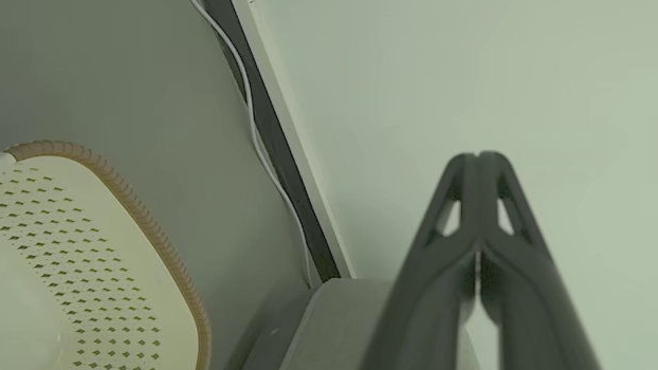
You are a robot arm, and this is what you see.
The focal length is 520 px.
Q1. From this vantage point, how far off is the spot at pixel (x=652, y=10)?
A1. 0.462 metres, roughly.

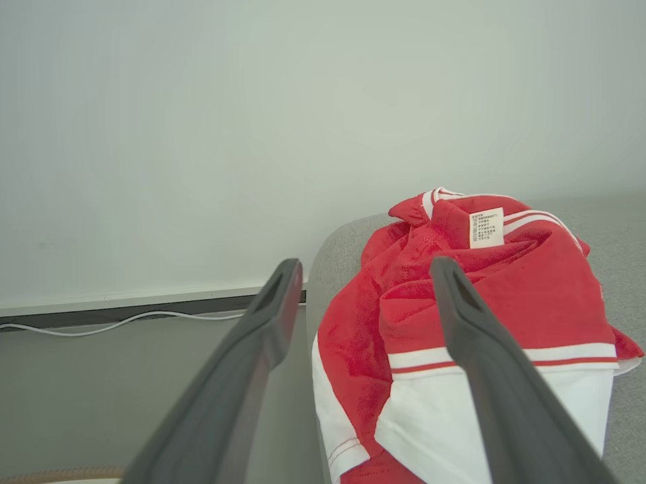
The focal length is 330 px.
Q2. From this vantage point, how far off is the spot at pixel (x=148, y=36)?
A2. 0.393 metres, roughly.

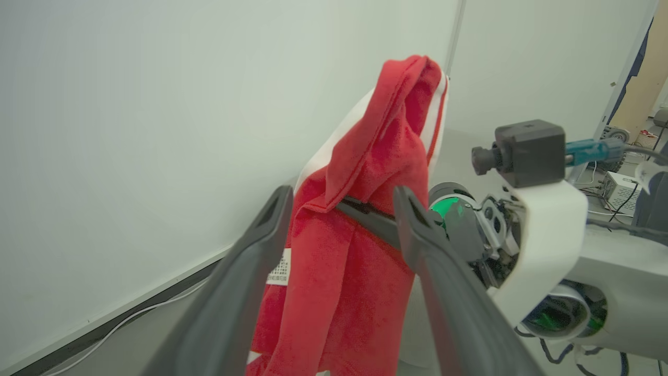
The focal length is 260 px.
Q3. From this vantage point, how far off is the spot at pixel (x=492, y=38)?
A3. 1.181 metres, roughly.

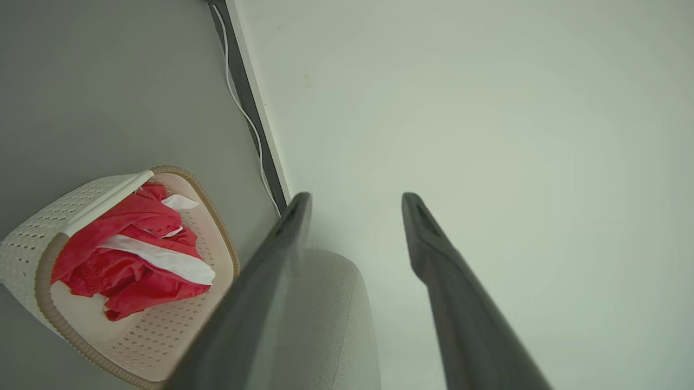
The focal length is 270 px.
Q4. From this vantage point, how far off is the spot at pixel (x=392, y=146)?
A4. 0.620 metres, roughly.

